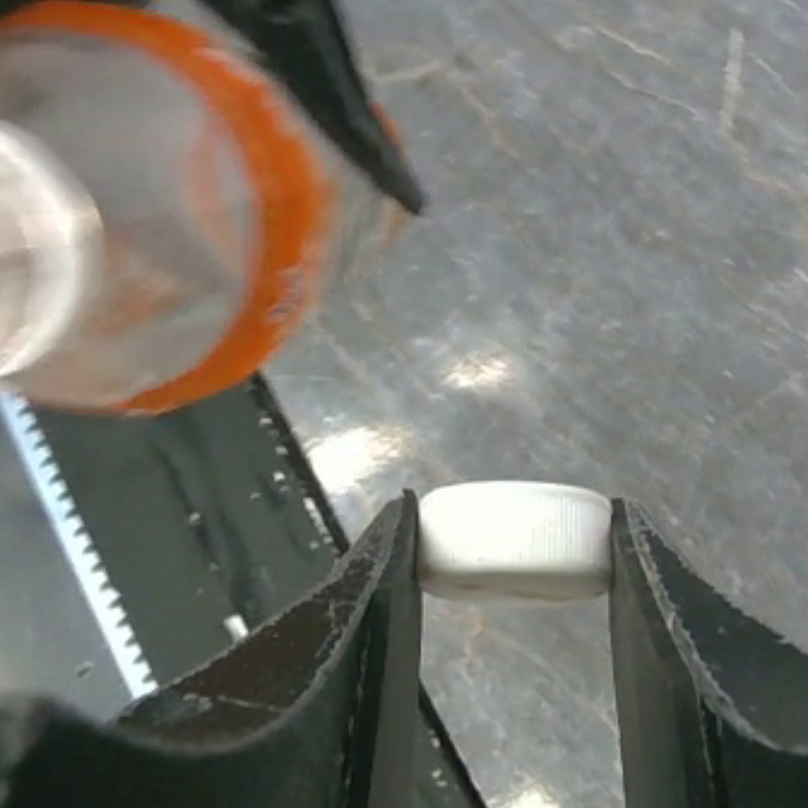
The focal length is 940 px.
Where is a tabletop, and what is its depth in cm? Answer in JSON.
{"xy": [729, 294], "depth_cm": 51.1}
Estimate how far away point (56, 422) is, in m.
0.515
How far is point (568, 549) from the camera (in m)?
0.133
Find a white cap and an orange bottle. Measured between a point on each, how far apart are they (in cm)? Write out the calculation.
White cap: at (515, 542), depth: about 13.3 cm
Orange bottle: at (82, 210), depth: about 10.8 cm
Offset in the image plane: about 6.5 cm
Depth offset = 13.3 - 10.8 = 2.5 cm
Total distance = sqrt(offset in the image plane^2 + depth offset^2) = sqrt(6.5^2 + 2.5^2) = 7.0 cm
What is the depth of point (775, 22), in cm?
54.2
